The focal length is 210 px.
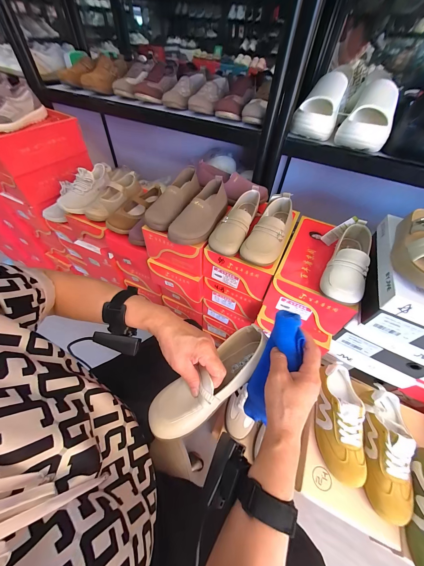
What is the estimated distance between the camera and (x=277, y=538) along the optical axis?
202 mm

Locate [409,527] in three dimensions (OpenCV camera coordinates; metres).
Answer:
(0.377, 0.466, 0.398)

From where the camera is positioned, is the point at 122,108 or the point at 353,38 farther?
the point at 353,38

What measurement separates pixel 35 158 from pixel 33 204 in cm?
16.3

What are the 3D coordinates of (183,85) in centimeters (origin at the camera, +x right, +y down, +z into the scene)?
(-9.2, -63.5, 67.2)

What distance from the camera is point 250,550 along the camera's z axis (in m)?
0.20

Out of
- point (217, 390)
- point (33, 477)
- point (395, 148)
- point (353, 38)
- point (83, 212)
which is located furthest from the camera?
point (353, 38)

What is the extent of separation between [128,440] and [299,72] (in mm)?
767

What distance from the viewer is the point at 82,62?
797mm

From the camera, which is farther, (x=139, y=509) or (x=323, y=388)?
(x=323, y=388)

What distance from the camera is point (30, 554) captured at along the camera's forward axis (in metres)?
0.14

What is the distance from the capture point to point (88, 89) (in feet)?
2.45

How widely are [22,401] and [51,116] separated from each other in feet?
3.37

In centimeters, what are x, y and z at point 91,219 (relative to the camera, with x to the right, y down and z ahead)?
(-41.0, -21.5, 70.9)

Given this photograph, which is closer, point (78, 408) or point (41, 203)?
point (78, 408)

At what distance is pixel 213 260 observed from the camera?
21.41 inches

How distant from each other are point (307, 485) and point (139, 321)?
1.646 feet

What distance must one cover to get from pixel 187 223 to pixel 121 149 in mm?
959

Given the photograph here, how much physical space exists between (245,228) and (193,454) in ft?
2.60

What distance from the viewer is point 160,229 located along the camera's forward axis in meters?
0.55

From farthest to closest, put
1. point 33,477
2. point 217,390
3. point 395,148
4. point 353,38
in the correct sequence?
point 353,38 → point 395,148 → point 217,390 → point 33,477

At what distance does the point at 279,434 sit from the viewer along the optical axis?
243mm

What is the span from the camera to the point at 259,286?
537 mm
